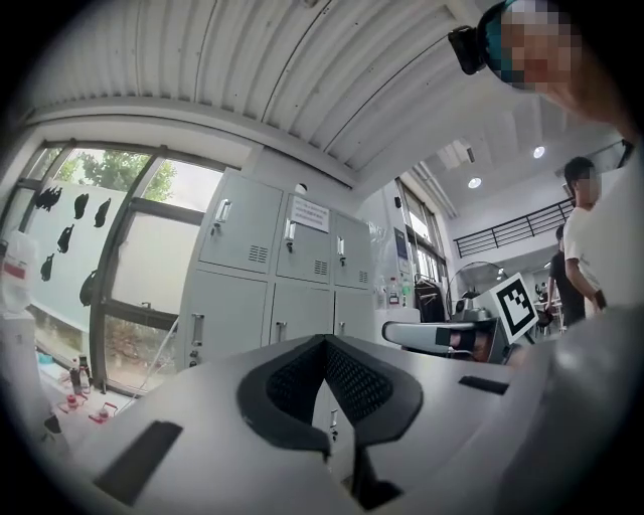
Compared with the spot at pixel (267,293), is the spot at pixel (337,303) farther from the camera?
yes
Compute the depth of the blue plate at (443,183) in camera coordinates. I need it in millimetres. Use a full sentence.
This image doesn't seem to have a blue plate in it.
